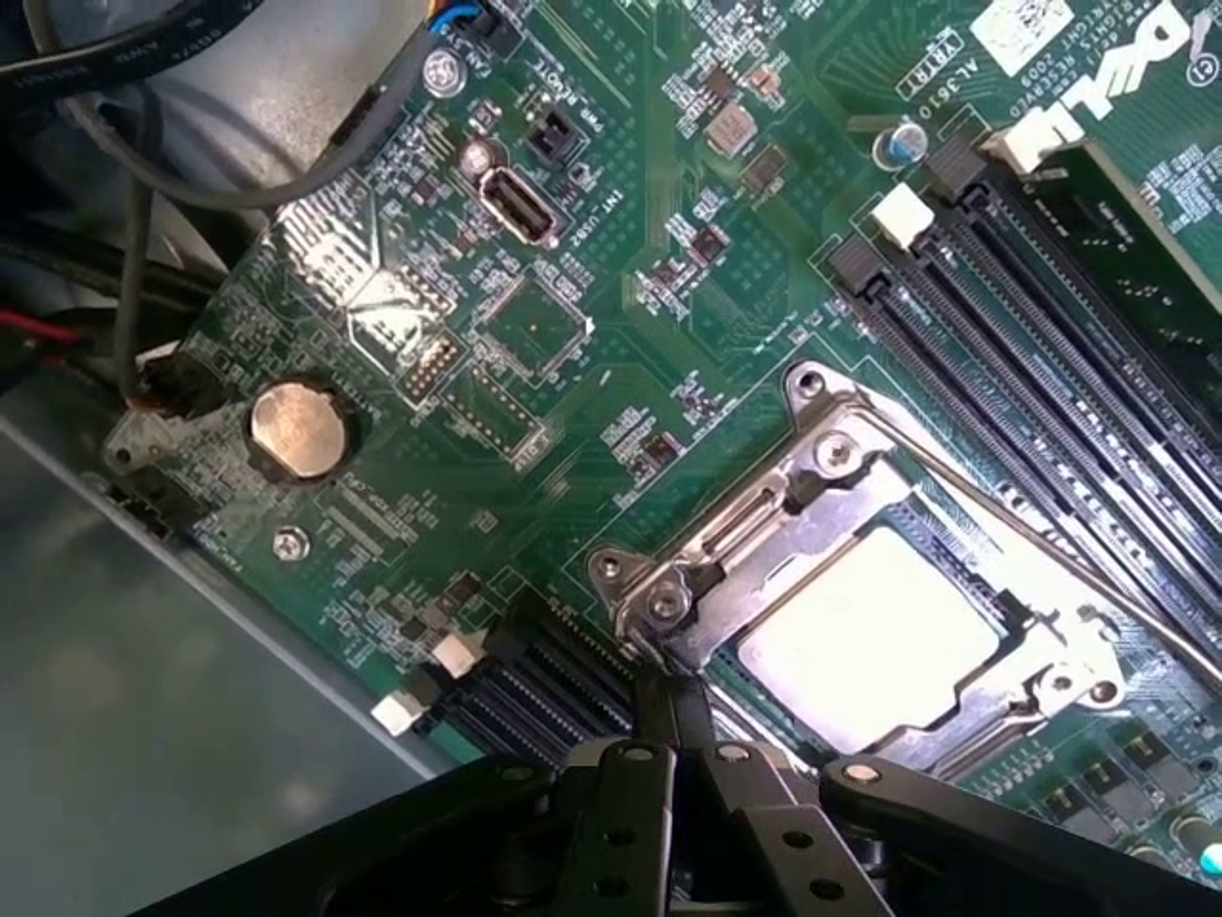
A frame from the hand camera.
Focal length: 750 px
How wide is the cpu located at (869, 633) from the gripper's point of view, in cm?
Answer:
About 4.3 cm.
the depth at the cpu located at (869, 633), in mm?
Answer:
154 mm, roughly.
